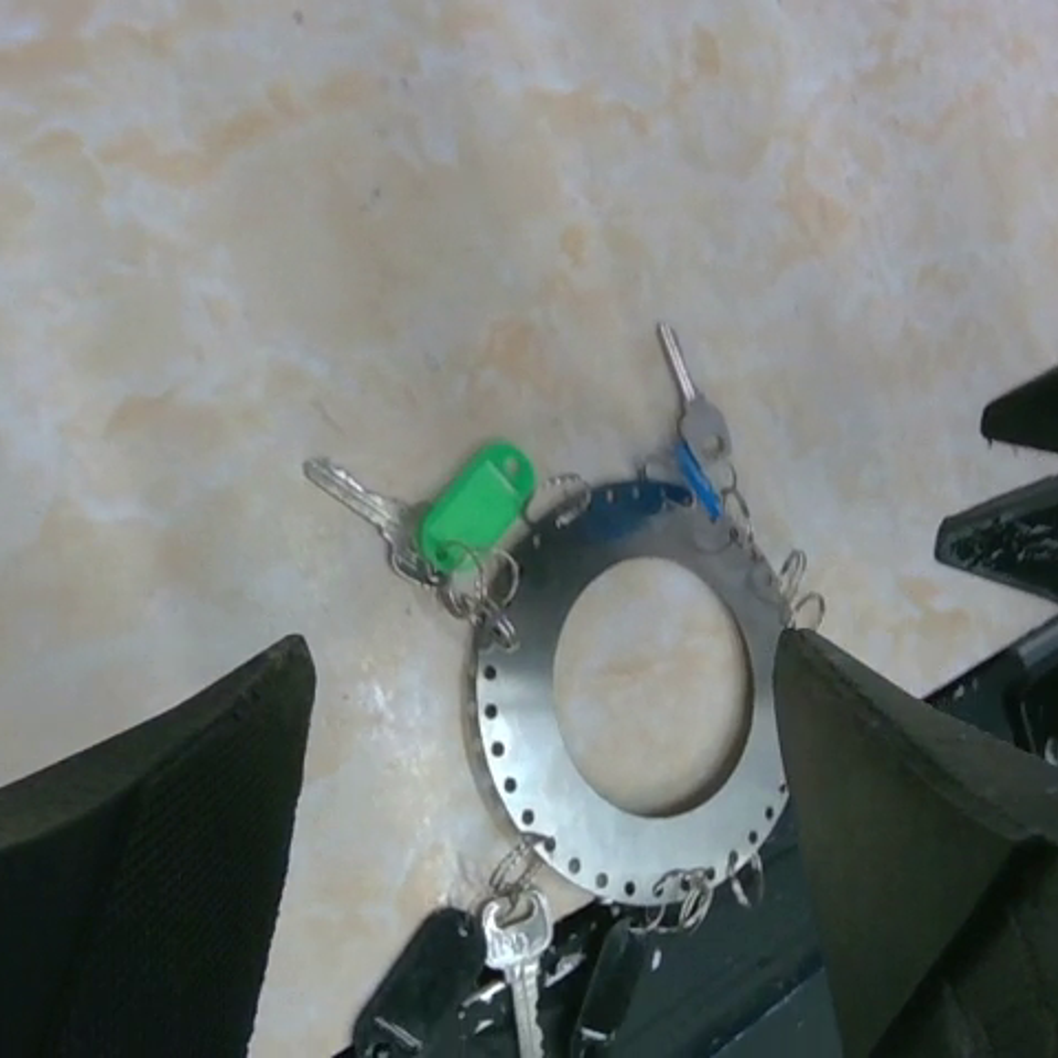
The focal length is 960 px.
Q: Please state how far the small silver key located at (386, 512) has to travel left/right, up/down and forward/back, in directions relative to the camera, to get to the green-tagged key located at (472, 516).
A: Right by 2.4 cm; down by 0.1 cm; forward by 1.0 cm
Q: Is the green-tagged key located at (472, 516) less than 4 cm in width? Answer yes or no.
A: Yes
